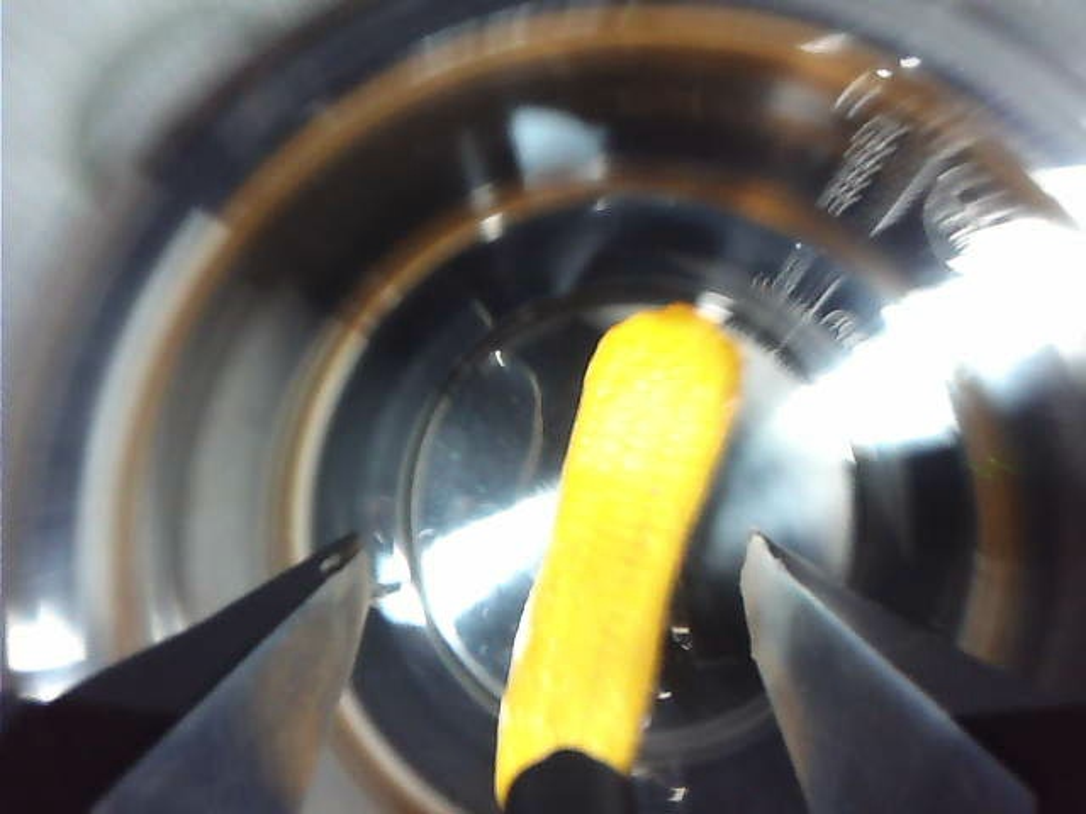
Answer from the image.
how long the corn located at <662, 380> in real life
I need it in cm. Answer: Around 10.2 centimetres.
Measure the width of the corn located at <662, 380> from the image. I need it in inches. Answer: Around 1.1 inches.
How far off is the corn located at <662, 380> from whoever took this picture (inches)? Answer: Around 6.9 inches.
